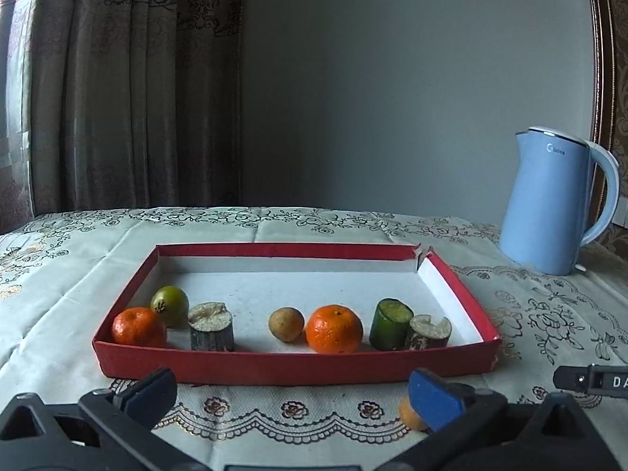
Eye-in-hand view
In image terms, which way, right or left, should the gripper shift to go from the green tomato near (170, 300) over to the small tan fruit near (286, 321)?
right
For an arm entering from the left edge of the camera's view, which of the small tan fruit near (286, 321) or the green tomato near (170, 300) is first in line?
the green tomato
